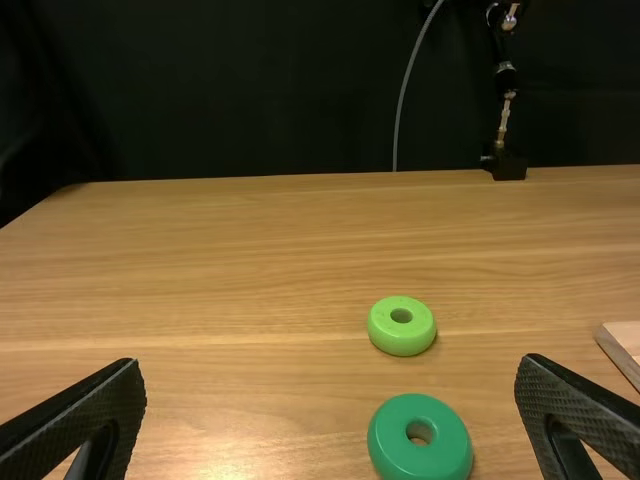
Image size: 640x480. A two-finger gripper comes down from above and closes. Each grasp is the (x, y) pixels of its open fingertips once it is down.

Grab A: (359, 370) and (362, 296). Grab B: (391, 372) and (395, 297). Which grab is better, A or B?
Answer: B

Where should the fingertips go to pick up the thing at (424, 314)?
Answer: [[355, 325], [448, 337]]

